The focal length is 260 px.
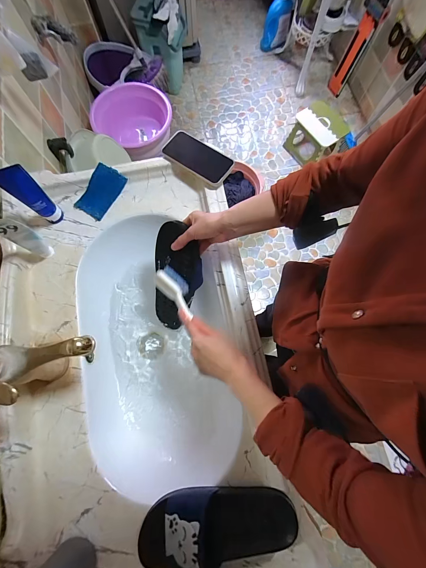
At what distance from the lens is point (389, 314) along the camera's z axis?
0.191m

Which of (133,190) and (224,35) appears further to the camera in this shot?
(224,35)

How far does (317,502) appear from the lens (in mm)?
289

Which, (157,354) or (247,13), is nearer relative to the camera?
(157,354)

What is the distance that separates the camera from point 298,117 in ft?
4.721

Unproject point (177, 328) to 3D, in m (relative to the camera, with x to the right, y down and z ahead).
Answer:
(-0.086, 0.107, 0.625)

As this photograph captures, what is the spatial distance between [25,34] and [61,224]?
2.299ft

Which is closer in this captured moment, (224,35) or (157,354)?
(157,354)

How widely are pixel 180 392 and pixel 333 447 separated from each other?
377 mm

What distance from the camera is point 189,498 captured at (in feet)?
1.414

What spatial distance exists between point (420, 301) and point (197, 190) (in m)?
0.506

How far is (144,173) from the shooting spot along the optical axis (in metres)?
0.594

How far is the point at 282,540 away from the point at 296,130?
178.4 centimetres

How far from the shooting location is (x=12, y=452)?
42.6cm

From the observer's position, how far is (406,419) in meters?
0.175

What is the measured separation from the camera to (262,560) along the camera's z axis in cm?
40.4

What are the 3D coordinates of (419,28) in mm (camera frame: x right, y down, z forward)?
(970, -1197, 1219)

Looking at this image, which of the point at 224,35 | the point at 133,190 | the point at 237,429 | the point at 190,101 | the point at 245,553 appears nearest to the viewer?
the point at 245,553

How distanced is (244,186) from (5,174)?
3.949ft

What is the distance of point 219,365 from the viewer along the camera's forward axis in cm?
42.0

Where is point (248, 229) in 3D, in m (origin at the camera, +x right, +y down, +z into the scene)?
(0.064, -0.097, 0.458)

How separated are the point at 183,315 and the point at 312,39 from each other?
196.4 cm

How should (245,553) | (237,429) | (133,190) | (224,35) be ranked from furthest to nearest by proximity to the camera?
(224,35) → (133,190) → (237,429) → (245,553)
